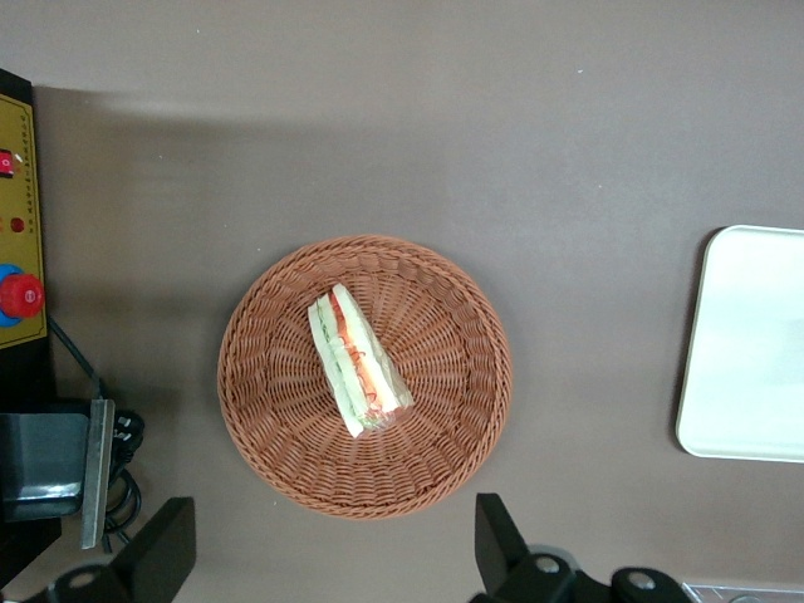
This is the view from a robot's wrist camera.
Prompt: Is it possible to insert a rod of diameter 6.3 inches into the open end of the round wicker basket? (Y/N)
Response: Y

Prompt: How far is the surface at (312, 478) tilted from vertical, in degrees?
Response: 35°

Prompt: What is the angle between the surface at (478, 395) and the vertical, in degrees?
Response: 31°

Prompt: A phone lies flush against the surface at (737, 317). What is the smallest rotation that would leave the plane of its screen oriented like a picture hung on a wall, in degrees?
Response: 89°

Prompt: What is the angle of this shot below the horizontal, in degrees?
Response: 83°

